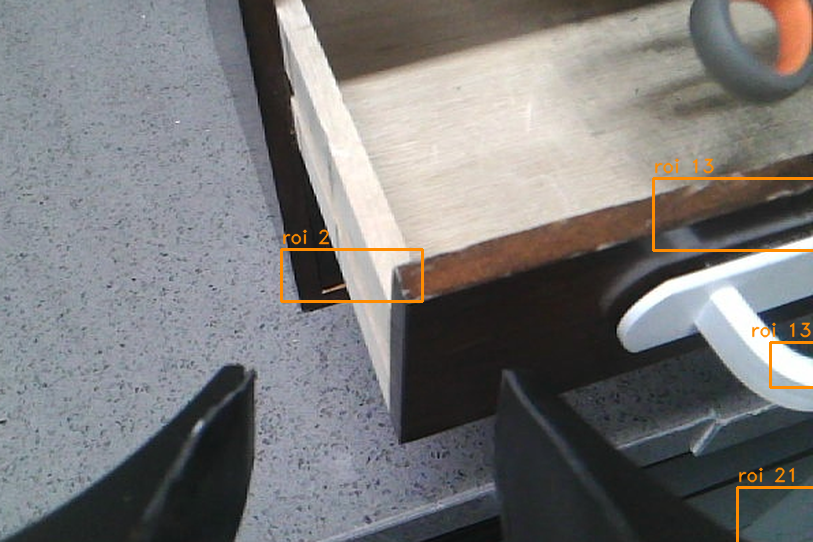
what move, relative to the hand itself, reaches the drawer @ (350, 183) I'd say 0.6 cm to the left, 1.9 cm up and 7.4 cm forward.
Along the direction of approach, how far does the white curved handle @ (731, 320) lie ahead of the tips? Roughly 4.2 cm ahead of the tips.
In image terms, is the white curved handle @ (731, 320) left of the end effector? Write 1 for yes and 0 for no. 0
